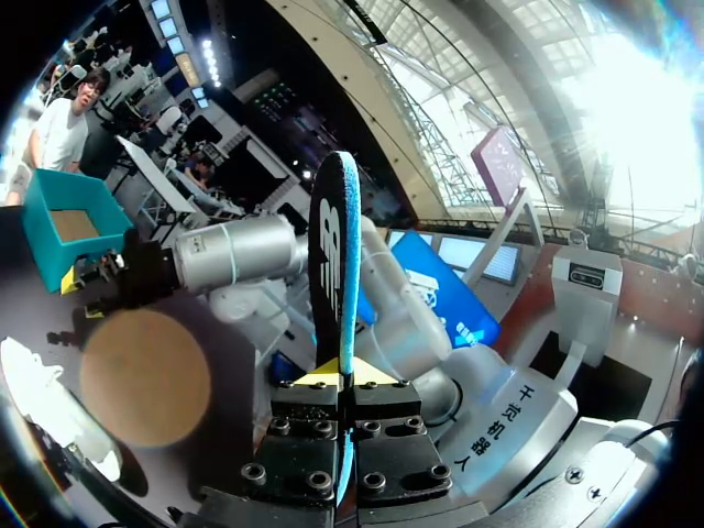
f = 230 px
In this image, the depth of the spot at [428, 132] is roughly 488.0 centimetres.
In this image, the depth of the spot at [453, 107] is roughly 393.8 centimetres.
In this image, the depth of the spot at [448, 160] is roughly 490.1 centimetres.
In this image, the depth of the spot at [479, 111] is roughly 346.2 centimetres.
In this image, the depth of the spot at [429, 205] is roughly 587.1 centimetres.
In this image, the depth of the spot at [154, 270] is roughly 22.7 centimetres.
